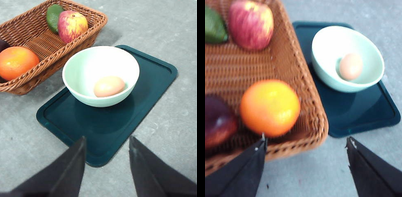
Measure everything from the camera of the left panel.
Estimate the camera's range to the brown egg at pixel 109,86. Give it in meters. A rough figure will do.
The camera is 0.32 m from the brown egg at pixel 109,86.
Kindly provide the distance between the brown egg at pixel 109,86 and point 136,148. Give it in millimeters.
It comes to 222 mm.
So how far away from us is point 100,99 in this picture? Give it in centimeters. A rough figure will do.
Its depth is about 28 cm.
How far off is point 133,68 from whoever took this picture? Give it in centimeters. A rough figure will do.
33 cm from the camera.
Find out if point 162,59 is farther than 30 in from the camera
No
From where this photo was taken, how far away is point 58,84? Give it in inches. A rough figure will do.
The depth is 16 in.
